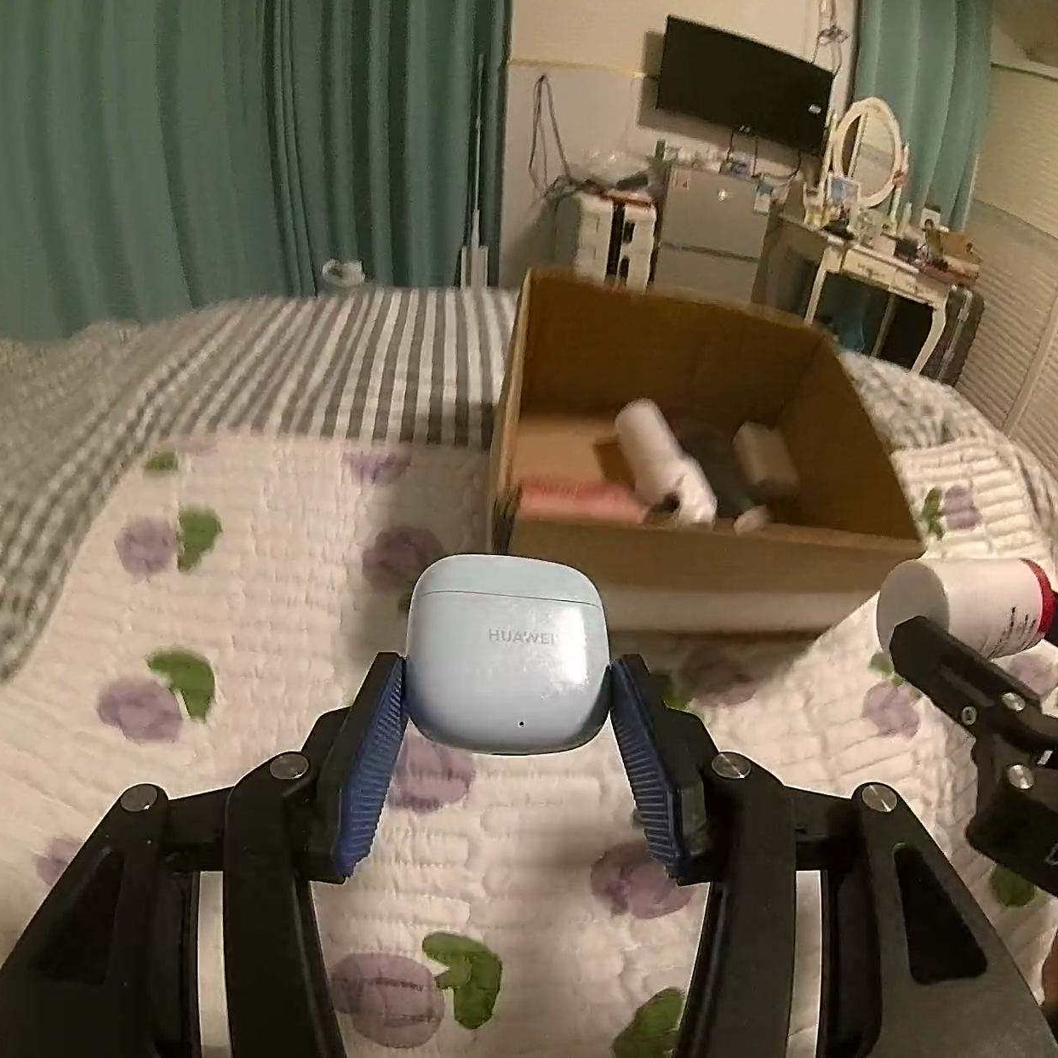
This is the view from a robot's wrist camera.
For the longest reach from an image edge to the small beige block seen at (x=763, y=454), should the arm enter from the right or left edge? Left.
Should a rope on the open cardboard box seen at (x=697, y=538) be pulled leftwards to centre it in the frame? Yes.
